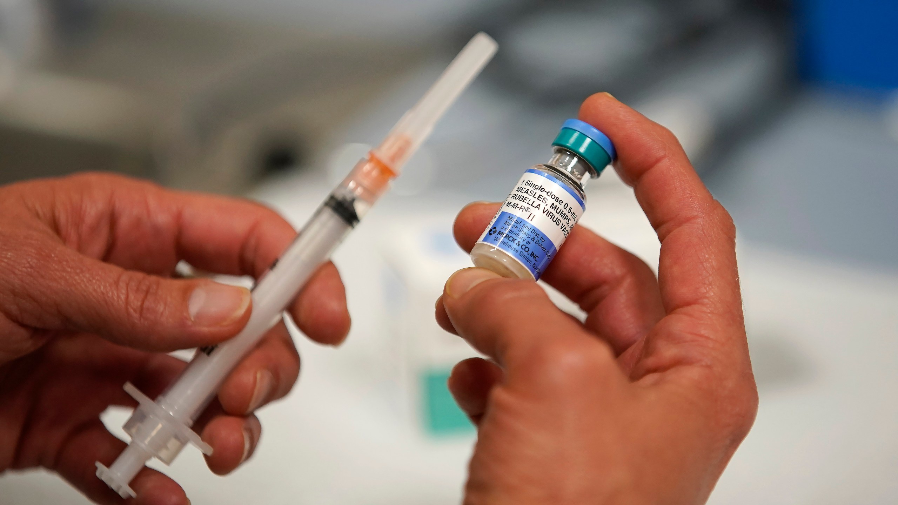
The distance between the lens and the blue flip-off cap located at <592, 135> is 6.3 inches.
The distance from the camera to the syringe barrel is 7.3 inches.
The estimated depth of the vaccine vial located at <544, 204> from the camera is 6.0 inches.
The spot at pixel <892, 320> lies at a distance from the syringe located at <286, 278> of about 8.2 inches.
